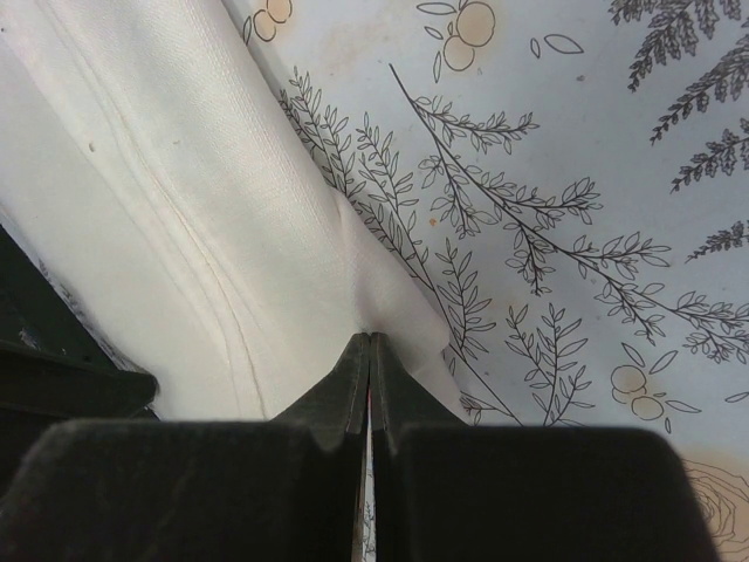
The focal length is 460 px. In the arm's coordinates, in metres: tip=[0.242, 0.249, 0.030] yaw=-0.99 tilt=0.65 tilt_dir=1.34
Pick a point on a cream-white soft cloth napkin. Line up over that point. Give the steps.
Cream-white soft cloth napkin: at (162, 186)
Going straight down, the gripper lands at: (393, 323)
Gap right in the picture ≈ -0.093 m
Gap up in the picture ≈ 0.042 m
Picture right, in the arm's axes = (cos(yaw), sin(yaw)) = (cos(-0.99), sin(-0.99)) = (0.549, -0.836)
Picture up, in the arm's axes = (-sin(yaw), cos(yaw)) = (0.836, 0.549)
Move = gap right × picture right + gap up × picture up = -0.093 × (0.549, -0.836) + 0.042 × (0.836, 0.549) = (-0.016, 0.101) m
Goal = tip + move = (0.242, 0.249) + (-0.016, 0.101) = (0.226, 0.350) m
Length of the move = √((-0.016)² + 0.101²) = 0.102 m
Already lined up (within 0.02 m)? 0.102 ≥ 0.02, so no
